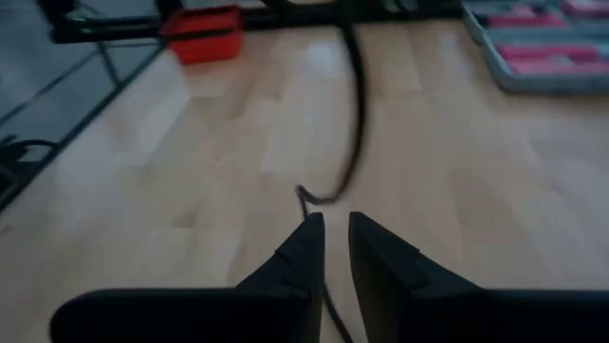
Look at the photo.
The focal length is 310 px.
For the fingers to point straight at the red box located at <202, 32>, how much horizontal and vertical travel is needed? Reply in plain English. Approximately 6.6in to the left and 3.5in up.
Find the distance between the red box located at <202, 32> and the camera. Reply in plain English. Its depth is about 17.9in.
